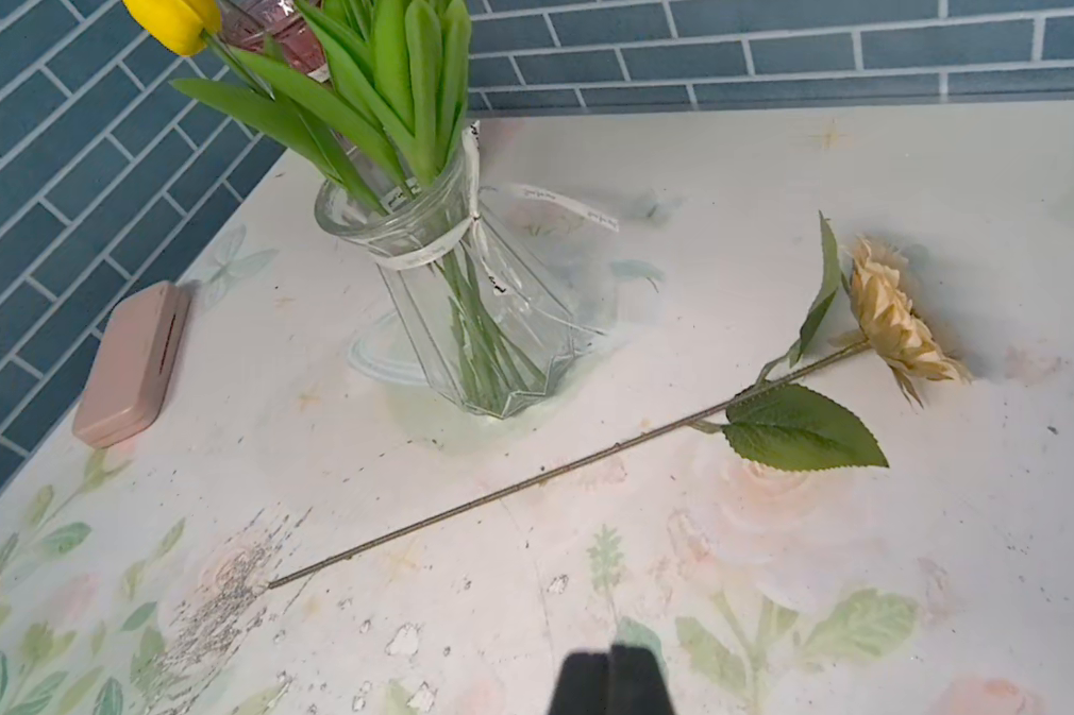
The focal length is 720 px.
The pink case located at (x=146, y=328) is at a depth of 68.1 cm.
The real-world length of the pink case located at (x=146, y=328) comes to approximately 15.3 cm.
